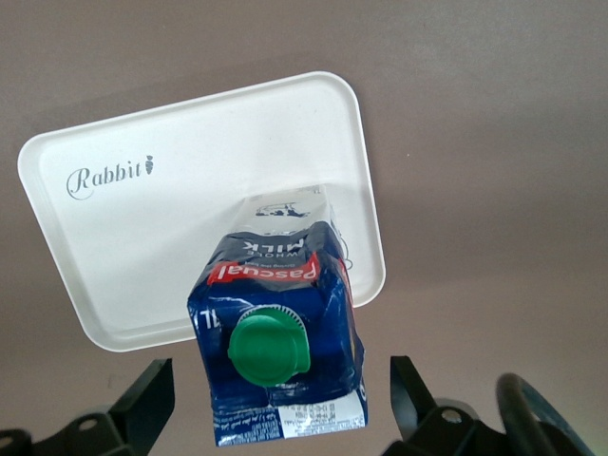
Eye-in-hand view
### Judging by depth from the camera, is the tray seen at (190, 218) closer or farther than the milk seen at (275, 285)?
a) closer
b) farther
b

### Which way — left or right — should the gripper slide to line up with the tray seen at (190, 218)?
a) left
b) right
a

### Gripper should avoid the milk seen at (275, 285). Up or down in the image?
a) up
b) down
b

